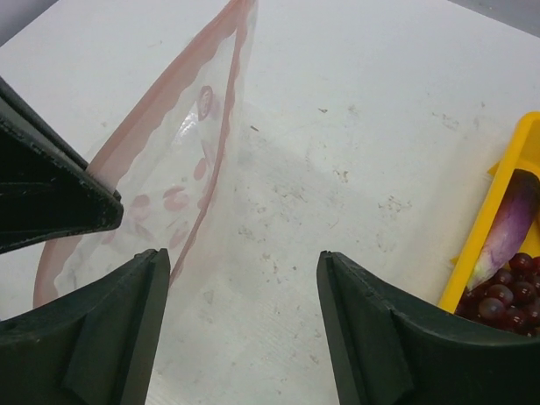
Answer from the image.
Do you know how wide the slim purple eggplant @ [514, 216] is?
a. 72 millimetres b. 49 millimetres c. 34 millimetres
c
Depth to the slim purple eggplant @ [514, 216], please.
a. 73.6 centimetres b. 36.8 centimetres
b
